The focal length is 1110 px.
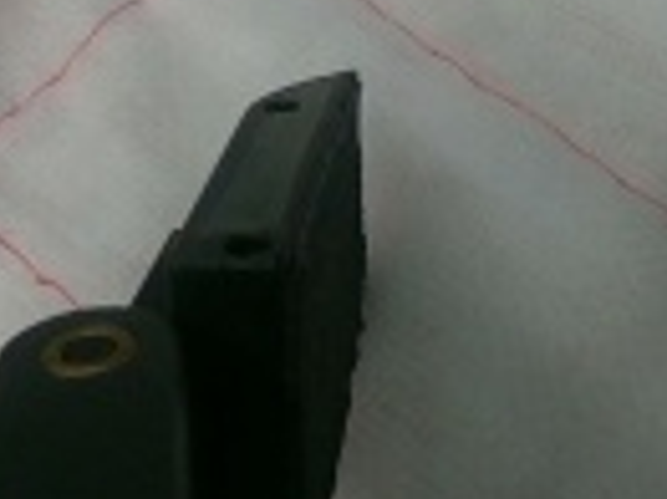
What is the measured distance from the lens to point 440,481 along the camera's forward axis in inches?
4.13

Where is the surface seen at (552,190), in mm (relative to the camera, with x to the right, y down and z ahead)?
(23, -6, 115)

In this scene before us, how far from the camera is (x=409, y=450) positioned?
10.6 cm

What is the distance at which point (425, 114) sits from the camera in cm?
12.0

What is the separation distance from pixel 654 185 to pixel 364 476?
0.04 meters

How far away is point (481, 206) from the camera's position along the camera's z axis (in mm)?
115

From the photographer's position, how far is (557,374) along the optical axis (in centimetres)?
10.7

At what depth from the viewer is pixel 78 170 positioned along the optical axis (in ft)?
0.40

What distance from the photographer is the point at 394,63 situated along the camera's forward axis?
0.402 feet

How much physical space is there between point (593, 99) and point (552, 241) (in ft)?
0.06

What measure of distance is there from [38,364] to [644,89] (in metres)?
0.07

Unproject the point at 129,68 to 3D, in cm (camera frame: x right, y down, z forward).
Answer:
(-2.3, -2.1, 12.6)

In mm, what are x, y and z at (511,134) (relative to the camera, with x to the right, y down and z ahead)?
(19, -12, 118)

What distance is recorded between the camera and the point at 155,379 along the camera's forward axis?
0.07 meters

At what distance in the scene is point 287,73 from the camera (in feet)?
0.41
